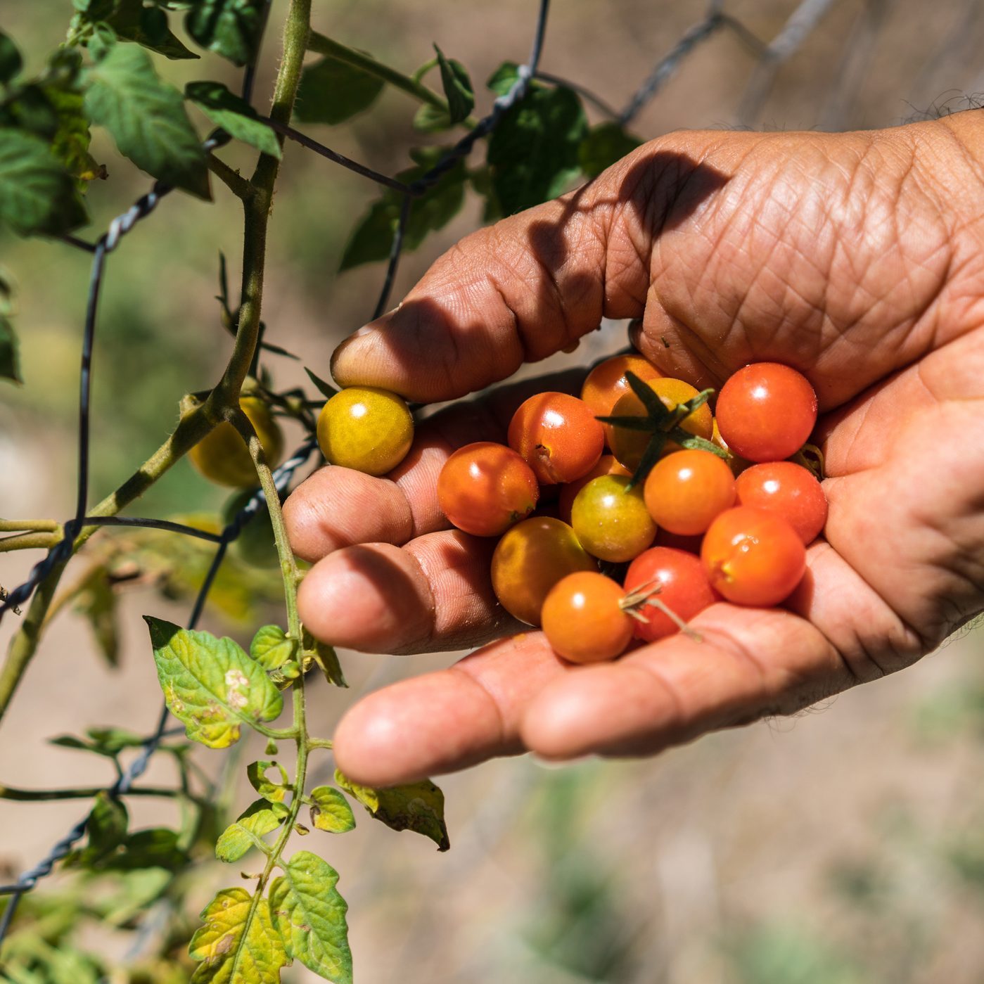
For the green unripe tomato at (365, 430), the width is 0.7 in.
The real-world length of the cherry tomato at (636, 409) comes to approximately 0.8 in.
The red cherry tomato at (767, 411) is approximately 0.8 in in width.
